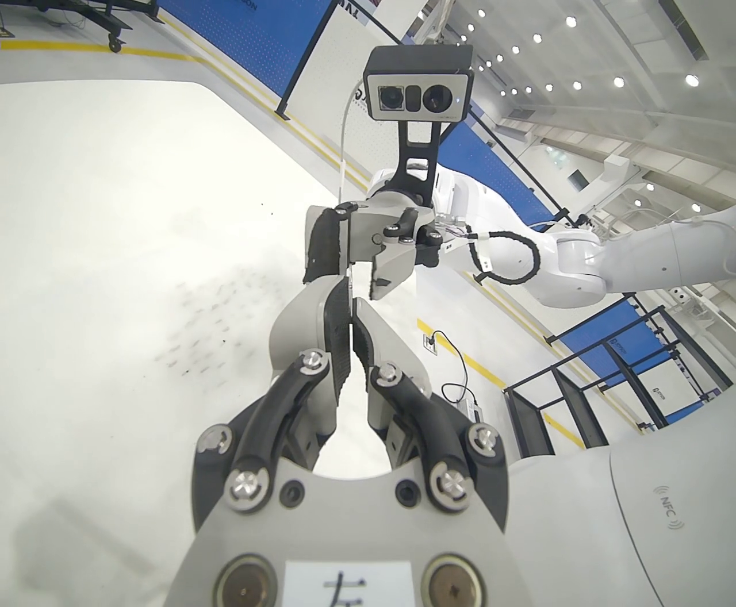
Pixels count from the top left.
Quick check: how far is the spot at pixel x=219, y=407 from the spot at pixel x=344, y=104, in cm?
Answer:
319.1 centimetres.
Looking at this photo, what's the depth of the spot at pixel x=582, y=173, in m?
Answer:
5.338 metres.
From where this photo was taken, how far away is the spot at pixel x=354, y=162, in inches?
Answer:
118.5 inches.
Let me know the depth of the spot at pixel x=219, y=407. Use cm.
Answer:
20.7 centimetres.
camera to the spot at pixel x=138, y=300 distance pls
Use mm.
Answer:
210 millimetres.
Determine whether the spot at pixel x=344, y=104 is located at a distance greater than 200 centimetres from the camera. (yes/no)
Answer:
Yes.
